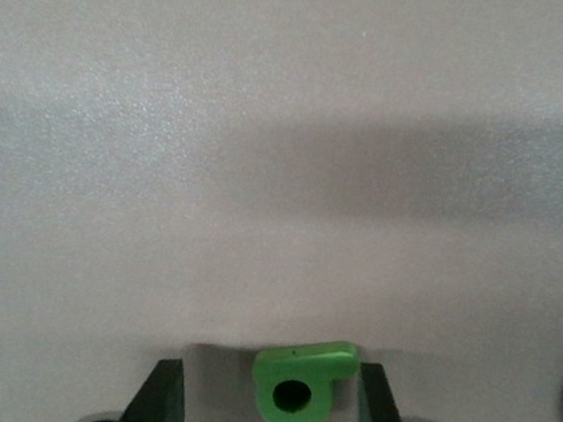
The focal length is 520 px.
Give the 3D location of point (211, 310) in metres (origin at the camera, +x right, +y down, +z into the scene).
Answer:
(-0.022, 0.032, 0.167)

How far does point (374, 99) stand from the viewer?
0.508 feet

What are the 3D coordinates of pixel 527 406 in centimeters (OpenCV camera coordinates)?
(7.9, 6.3, 16.3)

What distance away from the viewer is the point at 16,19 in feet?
0.524

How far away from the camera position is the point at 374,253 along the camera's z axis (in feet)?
0.527

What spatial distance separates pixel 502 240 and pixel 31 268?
149 millimetres

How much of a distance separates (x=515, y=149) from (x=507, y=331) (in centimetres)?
5.7

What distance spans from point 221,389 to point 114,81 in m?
0.103

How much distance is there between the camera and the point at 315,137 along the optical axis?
15.7 centimetres

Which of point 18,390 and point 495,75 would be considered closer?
point 495,75

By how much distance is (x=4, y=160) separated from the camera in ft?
0.543

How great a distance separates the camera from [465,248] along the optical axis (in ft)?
0.518

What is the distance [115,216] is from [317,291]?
2.65 inches

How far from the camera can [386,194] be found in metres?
0.158

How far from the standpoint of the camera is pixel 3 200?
167 millimetres

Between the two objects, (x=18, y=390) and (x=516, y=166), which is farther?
(x=18, y=390)

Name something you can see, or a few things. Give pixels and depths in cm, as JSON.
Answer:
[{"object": "small green letter", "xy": [300, 379], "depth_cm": 15.9}]
